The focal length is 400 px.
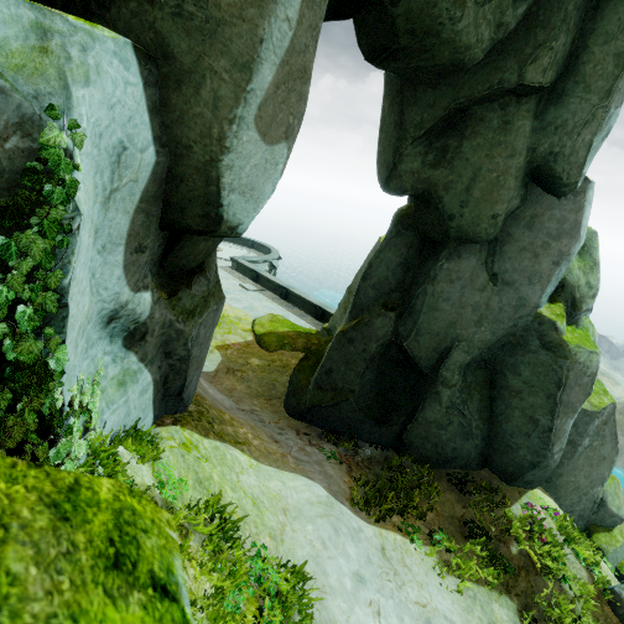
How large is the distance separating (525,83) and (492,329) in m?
5.30

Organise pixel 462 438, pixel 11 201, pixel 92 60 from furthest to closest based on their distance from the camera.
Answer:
pixel 462 438 → pixel 92 60 → pixel 11 201

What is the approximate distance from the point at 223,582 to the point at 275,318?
15.0 metres

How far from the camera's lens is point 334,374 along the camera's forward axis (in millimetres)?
11077

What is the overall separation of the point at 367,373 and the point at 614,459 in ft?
27.6

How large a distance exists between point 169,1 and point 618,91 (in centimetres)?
843

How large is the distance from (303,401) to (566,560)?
7.12 m

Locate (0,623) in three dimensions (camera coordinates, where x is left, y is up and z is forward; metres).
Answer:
(0.35, -0.34, 0.43)

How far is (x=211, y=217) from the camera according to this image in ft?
15.0

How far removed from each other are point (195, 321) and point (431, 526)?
7552 millimetres

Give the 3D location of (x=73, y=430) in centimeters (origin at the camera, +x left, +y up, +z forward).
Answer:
(219, -108, 357)

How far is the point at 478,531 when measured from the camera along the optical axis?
9.66 metres

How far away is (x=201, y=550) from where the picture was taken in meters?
5.26

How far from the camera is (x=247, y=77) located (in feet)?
13.0

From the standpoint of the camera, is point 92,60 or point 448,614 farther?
point 448,614

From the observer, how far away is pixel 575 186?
8578 millimetres

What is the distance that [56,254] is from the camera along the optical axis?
304 cm

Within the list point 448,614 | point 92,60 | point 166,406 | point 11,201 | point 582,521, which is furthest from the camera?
point 582,521

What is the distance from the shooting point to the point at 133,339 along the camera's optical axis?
17.2 ft

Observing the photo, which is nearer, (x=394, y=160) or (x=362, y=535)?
(x=362, y=535)

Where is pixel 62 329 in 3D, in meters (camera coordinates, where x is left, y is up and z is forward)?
(2.17, -0.15, 3.37)

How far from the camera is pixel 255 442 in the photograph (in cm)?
872

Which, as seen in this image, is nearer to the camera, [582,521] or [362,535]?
[362,535]
